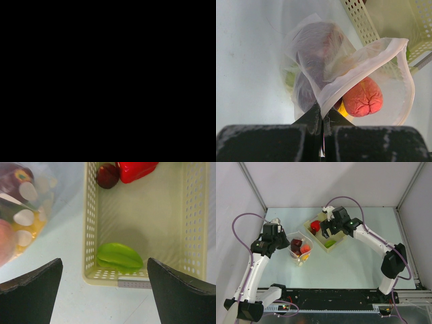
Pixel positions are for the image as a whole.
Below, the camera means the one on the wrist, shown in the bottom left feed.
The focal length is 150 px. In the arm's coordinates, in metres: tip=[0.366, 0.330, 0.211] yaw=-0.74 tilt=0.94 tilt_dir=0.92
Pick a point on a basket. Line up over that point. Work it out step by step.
Basket: at (194, 222)
Going straight down, the gripper lands at: (113, 255)
Error right in the image ~ 0.151 m
Error up in the image ~ 0.061 m
Image right, in the arm's axes = (cos(yaw), sin(yaw)) = (cos(-0.74), sin(-0.74)) = (0.738, -0.674)
Image up, in the arm's axes = (-sin(yaw), cos(yaw)) = (0.674, 0.738)
Move = error right * image right + error up * image up = 0.151 * (0.738, -0.674) + 0.061 * (0.674, 0.738) = (0.153, -0.057) m
Goal = tip + move = (0.366, 0.330) + (0.153, -0.057) = (0.519, 0.273) m
Distance to move = sqrt(0.153**2 + (-0.057)**2) = 0.163 m
Lined up before moving (within 0.02 m)? 0.163 >= 0.02, so no
